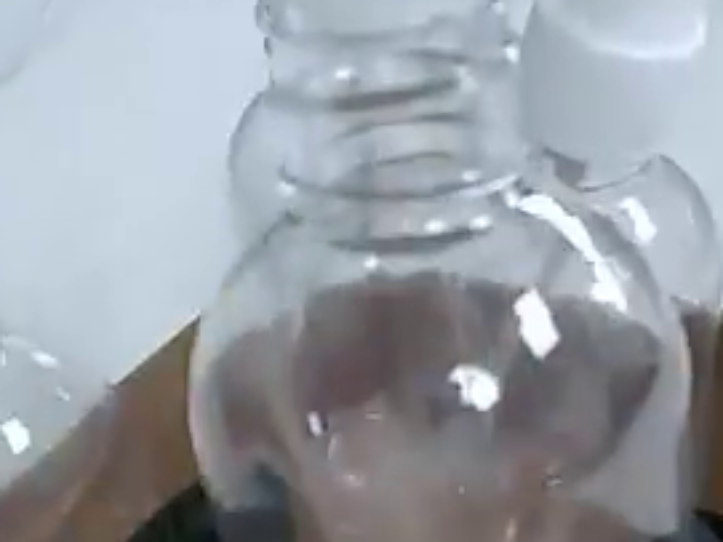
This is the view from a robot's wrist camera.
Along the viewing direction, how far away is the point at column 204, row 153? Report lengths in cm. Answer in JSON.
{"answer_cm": 34.7}
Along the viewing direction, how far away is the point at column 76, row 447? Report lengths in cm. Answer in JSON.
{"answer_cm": 16.2}
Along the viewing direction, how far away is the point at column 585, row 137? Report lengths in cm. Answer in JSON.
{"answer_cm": 14.6}
